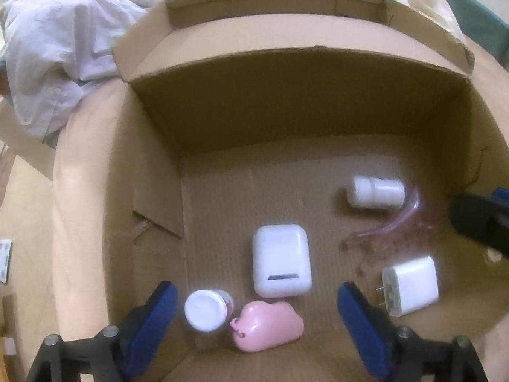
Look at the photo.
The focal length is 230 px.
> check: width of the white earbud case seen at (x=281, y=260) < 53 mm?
yep
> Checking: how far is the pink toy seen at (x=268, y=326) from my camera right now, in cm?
14.9 cm
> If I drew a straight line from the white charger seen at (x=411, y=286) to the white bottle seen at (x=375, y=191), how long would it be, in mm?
81 mm
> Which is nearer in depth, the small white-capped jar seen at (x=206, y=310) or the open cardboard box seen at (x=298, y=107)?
the small white-capped jar
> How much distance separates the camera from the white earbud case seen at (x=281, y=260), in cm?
16.3 cm
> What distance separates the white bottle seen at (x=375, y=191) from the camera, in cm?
16.9 cm
